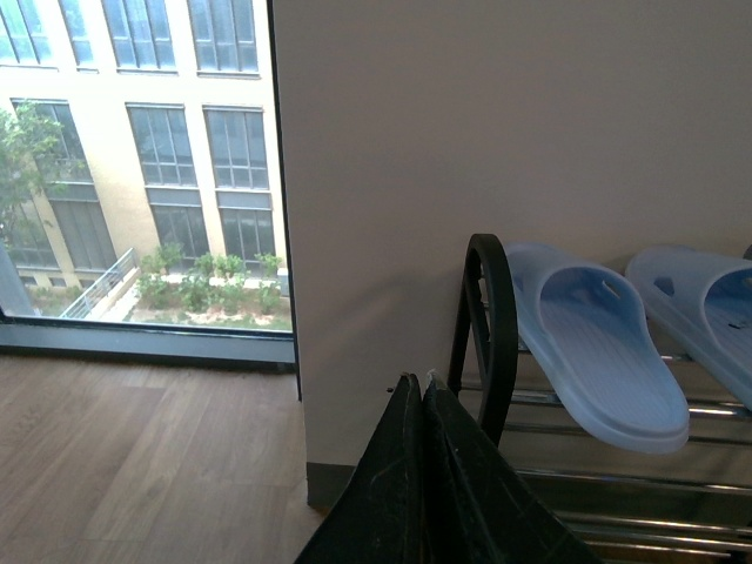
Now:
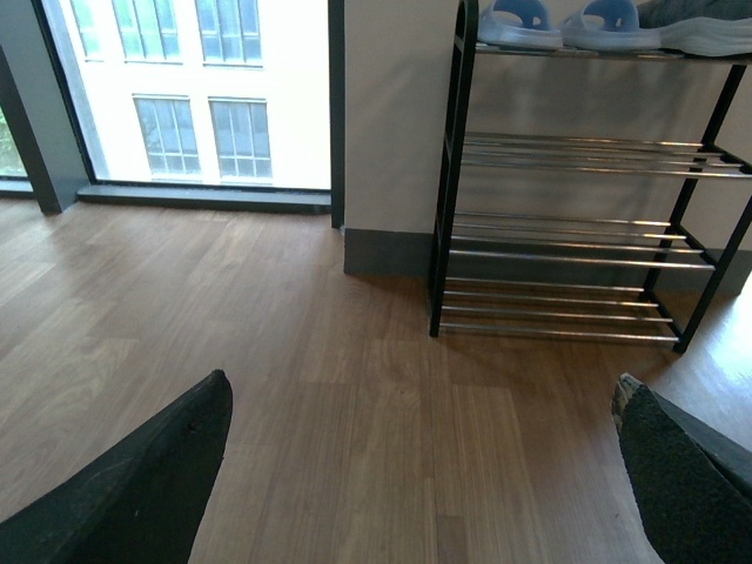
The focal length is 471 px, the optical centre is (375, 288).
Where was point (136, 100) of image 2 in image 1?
[133, 104]
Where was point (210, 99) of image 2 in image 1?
[207, 103]
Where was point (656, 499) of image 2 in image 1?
on the gripper
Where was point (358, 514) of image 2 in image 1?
hidden
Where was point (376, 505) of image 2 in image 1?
hidden
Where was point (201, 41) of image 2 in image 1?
[198, 45]
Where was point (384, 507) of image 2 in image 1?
hidden
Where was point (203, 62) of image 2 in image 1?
[200, 67]
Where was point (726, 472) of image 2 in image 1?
on the gripper
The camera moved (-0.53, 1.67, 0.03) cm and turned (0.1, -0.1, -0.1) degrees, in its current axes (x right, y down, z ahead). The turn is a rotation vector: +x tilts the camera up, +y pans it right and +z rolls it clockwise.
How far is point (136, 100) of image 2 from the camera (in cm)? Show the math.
Match in image 1: (133, 104)
Lens distortion: small
Without the rotation = (133, 104) rotated by (-0.1, 0.1, 0.1) degrees = (135, 105)
Parallax in y = 105 - 100 = 5 px, too small to triangulate
Depth ≈ 148.0 cm
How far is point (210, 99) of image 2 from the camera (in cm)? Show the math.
Match in image 1: (207, 103)
Lens distortion: small
Without the rotation = (207, 103) rotated by (-0.1, 0.1, 0.1) degrees = (208, 104)
Parallax in y = 104 - 99 = 5 px, too small to triangulate
Depth ≈ 146.4 cm
